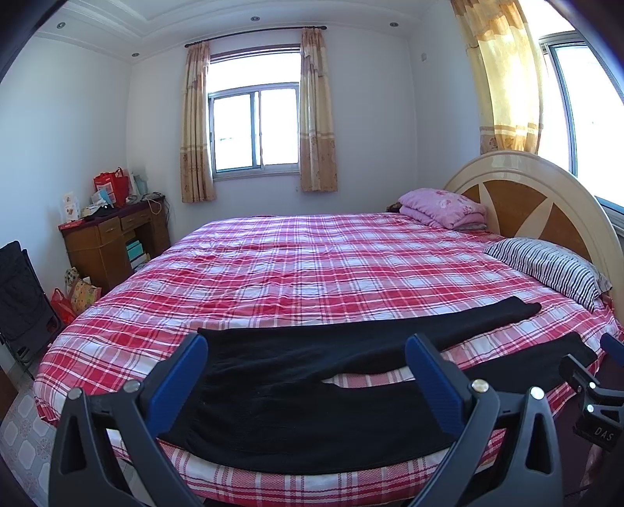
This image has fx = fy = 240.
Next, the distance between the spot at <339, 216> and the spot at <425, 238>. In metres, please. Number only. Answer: 0.626
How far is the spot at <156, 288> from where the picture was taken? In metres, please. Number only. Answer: 0.624
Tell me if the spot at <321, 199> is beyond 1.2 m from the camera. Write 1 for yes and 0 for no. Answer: 1
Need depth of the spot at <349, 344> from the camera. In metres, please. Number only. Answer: 0.430
